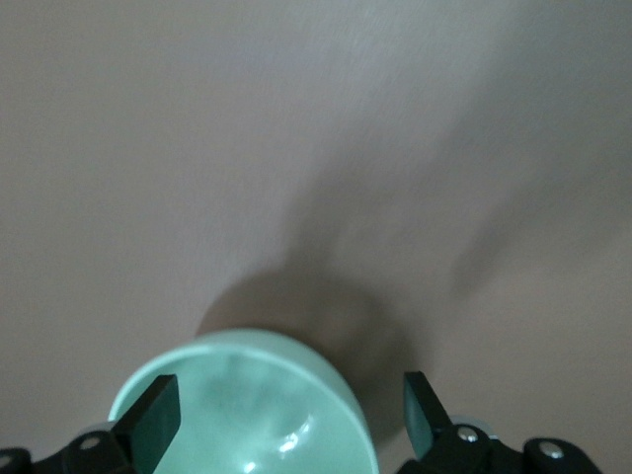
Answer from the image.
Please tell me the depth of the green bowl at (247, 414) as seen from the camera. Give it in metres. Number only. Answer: 0.227
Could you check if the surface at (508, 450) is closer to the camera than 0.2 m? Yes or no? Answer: Yes
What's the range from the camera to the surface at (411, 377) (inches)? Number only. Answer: 5.6
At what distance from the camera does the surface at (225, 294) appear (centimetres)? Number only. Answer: 22.0
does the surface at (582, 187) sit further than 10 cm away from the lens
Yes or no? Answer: Yes
